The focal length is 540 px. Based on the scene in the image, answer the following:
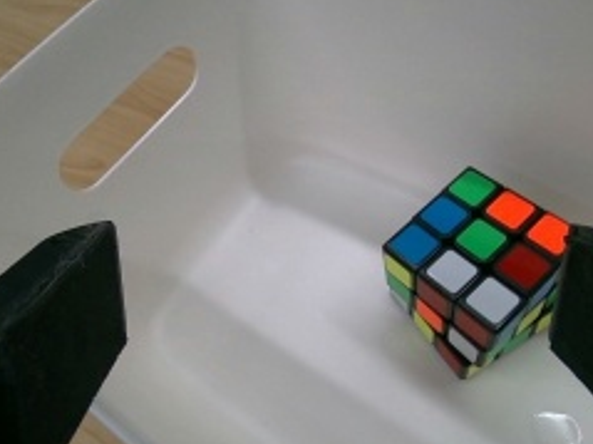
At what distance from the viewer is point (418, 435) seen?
0.769ft

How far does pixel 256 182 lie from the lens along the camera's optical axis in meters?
0.320

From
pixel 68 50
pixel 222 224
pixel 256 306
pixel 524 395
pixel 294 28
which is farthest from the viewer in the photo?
pixel 222 224

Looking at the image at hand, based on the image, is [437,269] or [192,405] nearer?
[437,269]

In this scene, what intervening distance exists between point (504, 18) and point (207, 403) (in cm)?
21.2

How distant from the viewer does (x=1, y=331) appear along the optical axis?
2.51 inches

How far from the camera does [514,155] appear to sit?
241 millimetres

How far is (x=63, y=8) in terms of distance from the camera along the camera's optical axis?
501mm

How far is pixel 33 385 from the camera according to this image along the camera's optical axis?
0.069 m

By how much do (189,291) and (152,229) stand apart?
4.3 centimetres

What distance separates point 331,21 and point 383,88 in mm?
40

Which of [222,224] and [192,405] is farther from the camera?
[222,224]

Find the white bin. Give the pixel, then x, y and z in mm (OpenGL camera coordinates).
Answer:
[21, 140], at (-102, 30, -199)

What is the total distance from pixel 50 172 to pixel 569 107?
0.671ft

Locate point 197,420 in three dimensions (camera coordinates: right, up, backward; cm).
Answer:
(-4.8, -9.6, -25.9)

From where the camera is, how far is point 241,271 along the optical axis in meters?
0.297

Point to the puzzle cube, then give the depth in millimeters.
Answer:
[475, 271], 210 millimeters

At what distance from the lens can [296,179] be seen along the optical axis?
0.320 meters

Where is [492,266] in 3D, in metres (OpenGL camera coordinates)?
(0.076, -0.017, -0.209)
